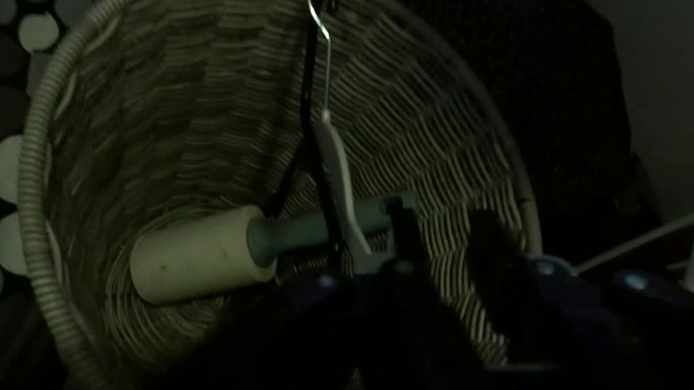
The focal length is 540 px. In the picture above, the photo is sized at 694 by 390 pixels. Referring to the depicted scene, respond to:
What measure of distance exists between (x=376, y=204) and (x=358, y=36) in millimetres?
124

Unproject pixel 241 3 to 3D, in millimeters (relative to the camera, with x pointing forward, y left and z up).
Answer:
(318, 62, 114)

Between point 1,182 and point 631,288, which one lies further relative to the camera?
point 1,182

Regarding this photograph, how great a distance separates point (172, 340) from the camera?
45.5cm

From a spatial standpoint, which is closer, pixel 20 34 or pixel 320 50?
pixel 320 50

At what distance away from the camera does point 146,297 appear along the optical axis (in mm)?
437

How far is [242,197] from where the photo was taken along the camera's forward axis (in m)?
0.51

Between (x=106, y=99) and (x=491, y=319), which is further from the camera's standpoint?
(x=106, y=99)

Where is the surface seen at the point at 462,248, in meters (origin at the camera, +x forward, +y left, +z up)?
(0.369, -0.079, -0.036)

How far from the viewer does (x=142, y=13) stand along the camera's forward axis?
0.875 feet

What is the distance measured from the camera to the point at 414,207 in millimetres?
393

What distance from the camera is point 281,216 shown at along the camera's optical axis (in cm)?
44.2

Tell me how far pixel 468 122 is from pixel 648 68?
0.86 m

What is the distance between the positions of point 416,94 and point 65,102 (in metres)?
0.23

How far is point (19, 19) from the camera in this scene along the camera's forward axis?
48.3 cm

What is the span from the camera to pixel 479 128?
0.36 metres

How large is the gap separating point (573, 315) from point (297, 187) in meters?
0.32
